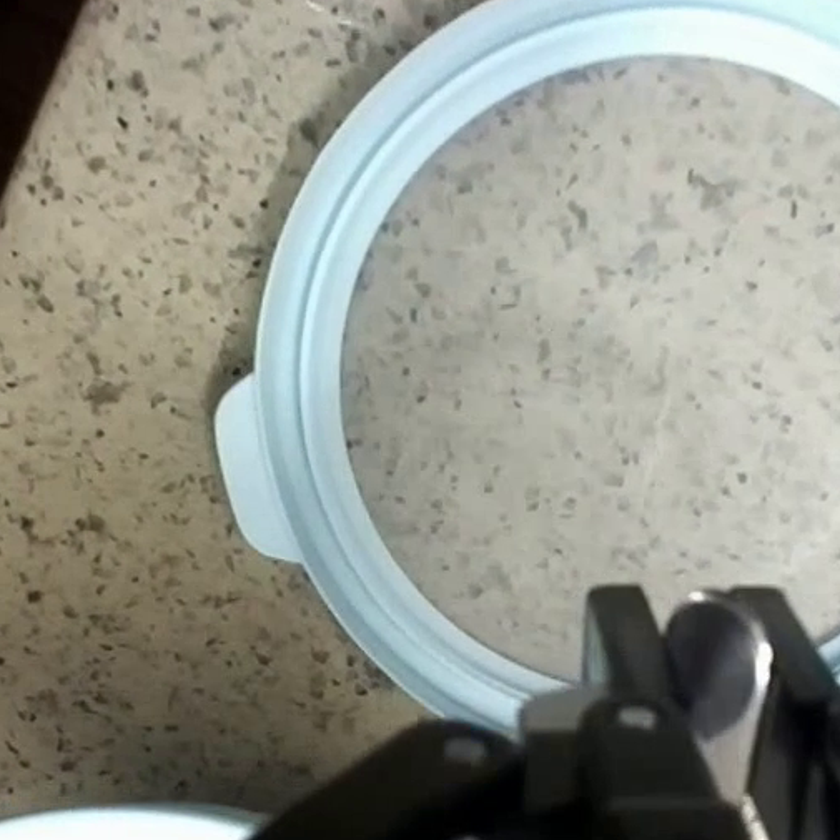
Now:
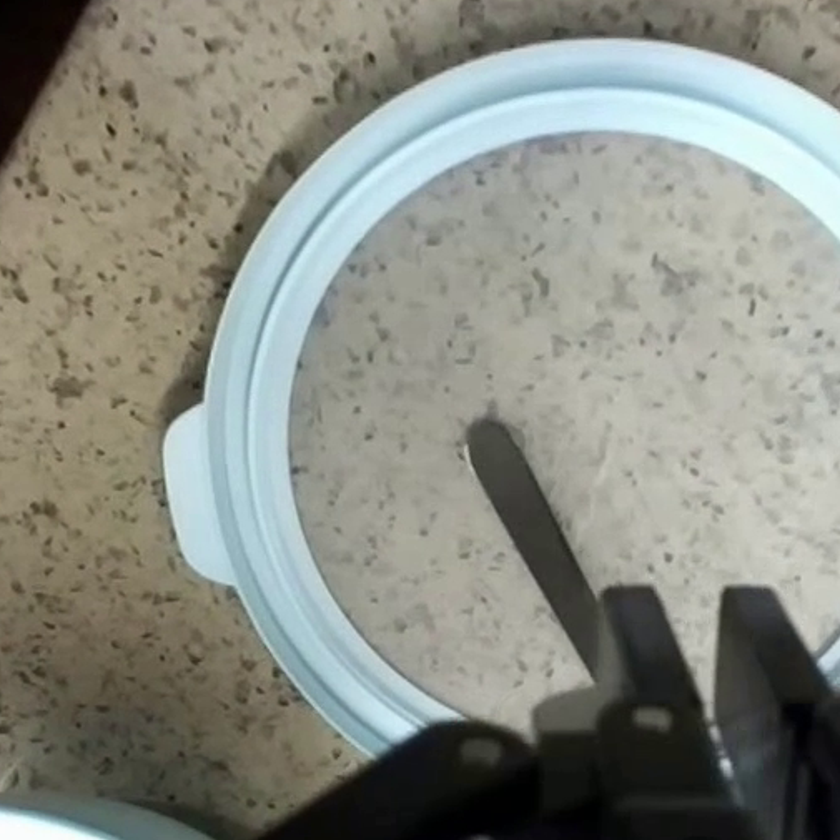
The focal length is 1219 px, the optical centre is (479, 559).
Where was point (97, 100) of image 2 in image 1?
[105, 94]
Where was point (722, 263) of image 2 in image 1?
[758, 169]
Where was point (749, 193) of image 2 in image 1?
[776, 96]
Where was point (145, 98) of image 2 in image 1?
[155, 86]
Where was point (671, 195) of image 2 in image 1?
[698, 109]
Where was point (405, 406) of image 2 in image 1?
[454, 361]
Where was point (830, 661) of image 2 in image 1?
out of view
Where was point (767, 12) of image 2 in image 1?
out of view
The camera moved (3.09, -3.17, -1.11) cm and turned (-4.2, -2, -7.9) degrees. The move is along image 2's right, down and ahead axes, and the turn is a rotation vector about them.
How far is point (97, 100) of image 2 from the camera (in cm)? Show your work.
In image 1: (105, 94)
Lens distortion: small
Corrected for the turn = (105, 94) rotated by (4.2, 2, 7.9) degrees = (214, -52)
Disparity in y = -52 − 100 = -152 px
Pixels from centre = -52 − 559 = -611 px
Depth = (focal length × move down − pixels from centre × move ahead) / disparity = (1219 × (-3.17) − (-611) × (-1.11)) / (-152) = (-3864.23 − 678.21) / (-152) = -4542.44 / (-152) = 29.9 cm
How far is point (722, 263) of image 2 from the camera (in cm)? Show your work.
In image 1: (758, 169)
Lens distortion: small
Corrected for the turn = (758, 169) rotated by (4.2, 2, 7.9) degrees = (870, 111)
Disparity in y = 111 − 263 = -152 px
Pixels from centre = 111 − 559 = -448 px
Depth = (focal length × move down − pixels from centre × move ahead) / disparity = (1219 × (-3.17) − (-448) × (-1.11)) / (-152) = (-3864.23 − 497.28) / (-152) = -4361.51 / (-152) = 28.7 cm
